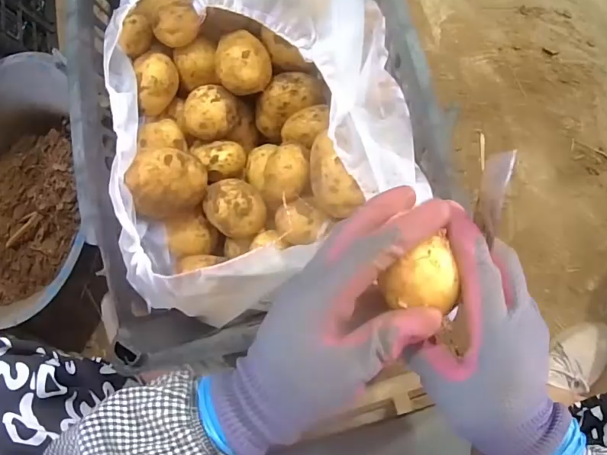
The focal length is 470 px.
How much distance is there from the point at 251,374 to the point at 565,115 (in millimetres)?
646

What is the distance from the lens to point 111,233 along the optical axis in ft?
1.40

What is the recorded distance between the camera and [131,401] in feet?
0.80

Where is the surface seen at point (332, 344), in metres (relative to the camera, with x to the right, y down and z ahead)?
(0.015, 0.059, 0.234)

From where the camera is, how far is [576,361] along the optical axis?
0.56 m

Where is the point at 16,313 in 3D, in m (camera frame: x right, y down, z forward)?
(-0.409, 0.101, 0.571)

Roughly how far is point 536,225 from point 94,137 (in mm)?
589

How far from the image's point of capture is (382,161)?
0.41 meters

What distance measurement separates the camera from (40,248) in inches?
25.58

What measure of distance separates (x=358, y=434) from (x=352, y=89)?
34.4cm

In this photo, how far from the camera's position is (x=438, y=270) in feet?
0.77

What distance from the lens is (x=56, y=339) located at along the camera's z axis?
0.73 m

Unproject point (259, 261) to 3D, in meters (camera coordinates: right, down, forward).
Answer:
(-0.037, 0.028, 0.394)

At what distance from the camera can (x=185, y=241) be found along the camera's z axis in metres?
0.54

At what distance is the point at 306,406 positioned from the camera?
0.23 m
